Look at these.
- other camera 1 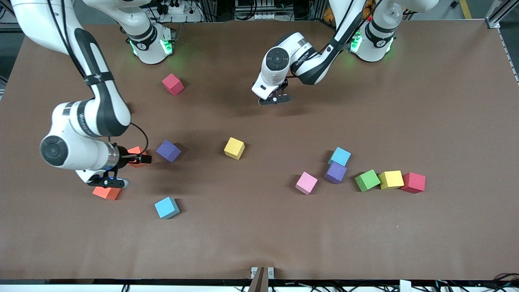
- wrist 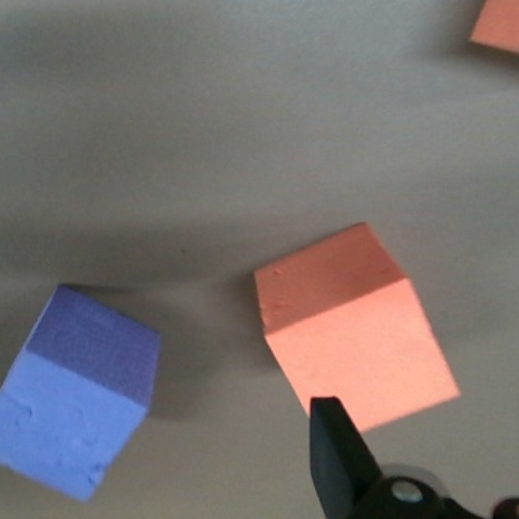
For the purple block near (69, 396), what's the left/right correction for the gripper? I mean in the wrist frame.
1.4 inches left
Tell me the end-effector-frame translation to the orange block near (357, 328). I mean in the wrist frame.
3.2 inches right, 0.0 inches up and 2.4 inches forward
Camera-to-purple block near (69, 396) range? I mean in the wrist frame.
9.7 inches
